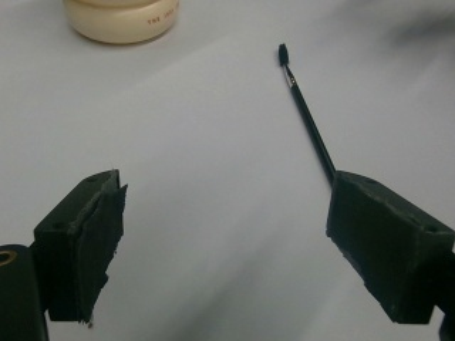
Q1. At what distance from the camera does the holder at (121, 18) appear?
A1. 9.6 inches.

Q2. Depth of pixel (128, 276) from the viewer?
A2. 5.9 inches.

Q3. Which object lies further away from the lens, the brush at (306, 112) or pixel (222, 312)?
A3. The brush at (306, 112).

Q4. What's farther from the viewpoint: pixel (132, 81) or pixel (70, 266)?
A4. Pixel (132, 81).

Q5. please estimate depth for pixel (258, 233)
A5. 6.9 inches.

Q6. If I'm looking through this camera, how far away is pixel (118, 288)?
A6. 5.7 inches.

